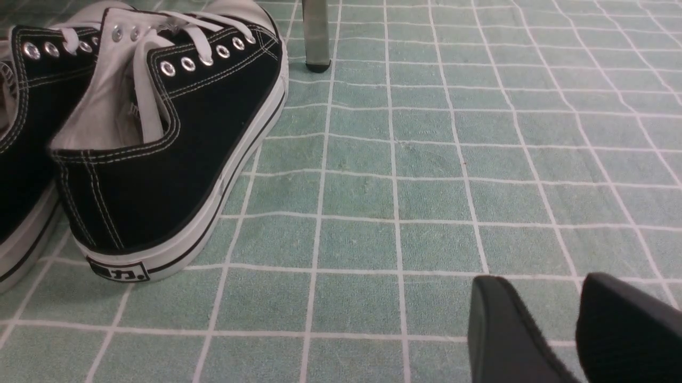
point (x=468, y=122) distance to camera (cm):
38.3
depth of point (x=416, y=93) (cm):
41.7
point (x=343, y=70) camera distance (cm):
45.0
